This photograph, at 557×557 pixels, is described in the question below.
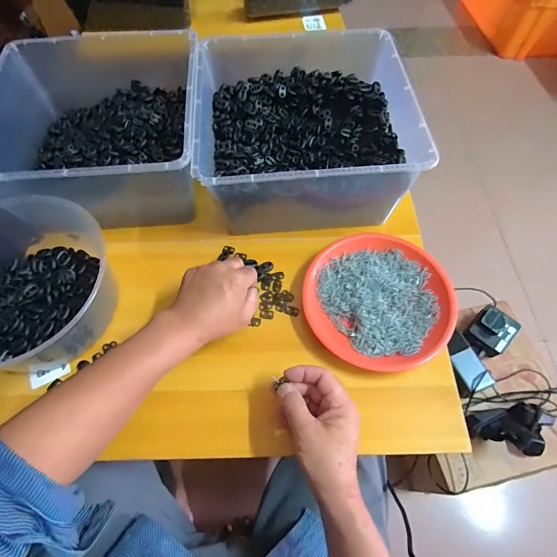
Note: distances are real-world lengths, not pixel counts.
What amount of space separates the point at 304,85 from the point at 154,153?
0.268 meters

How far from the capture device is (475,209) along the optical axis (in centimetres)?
118.3

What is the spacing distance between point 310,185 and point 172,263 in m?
0.231

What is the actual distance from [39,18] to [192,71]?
1.250 meters

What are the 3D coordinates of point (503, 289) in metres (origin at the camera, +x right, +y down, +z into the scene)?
(0.658, 0.031, 1.073)

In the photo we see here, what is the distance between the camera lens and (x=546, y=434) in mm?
663

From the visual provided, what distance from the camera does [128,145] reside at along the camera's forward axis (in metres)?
0.585

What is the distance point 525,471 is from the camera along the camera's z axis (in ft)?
2.114

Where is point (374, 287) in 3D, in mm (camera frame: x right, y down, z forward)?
(130, 12, 497)

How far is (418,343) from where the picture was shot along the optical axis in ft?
1.527

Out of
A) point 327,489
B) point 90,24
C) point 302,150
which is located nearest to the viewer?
point 327,489

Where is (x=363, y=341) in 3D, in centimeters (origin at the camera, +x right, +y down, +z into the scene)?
(10.8, 8.0, 46.5)

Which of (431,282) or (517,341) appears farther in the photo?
(517,341)

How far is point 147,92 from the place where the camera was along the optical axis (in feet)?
2.131

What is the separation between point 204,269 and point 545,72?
210.3 centimetres

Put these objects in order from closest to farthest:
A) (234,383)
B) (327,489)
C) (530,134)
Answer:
(327,489) < (234,383) < (530,134)

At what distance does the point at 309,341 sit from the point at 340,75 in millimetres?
449

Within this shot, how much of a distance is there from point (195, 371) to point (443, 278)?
35.1 cm

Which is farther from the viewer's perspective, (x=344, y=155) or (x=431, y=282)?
(x=344, y=155)

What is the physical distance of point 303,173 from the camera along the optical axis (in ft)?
1.436

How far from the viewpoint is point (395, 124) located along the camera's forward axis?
0.554 meters

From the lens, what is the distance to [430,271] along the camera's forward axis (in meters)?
0.508
